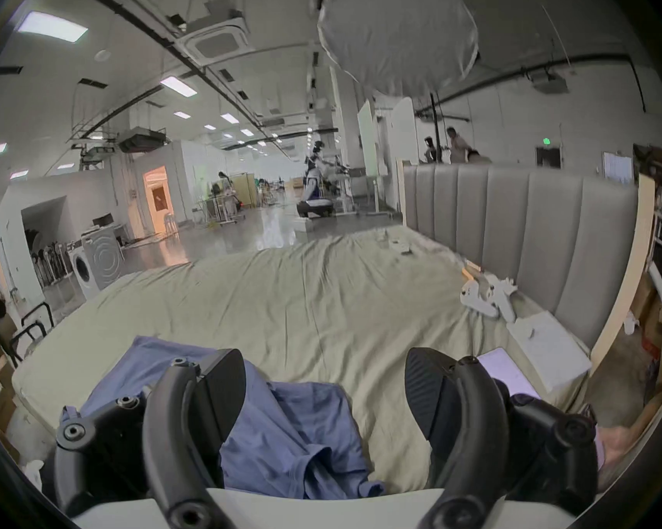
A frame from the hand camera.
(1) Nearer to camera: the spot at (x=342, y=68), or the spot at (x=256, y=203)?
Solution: spot at (x=342, y=68)
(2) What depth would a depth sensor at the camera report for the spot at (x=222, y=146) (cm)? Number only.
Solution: 660
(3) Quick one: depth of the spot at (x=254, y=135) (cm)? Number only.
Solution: 671
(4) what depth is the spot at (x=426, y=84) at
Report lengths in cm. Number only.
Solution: 86
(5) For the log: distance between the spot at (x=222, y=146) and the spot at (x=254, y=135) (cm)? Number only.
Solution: 125
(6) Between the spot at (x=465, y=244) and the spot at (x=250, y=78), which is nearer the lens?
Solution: spot at (x=465, y=244)
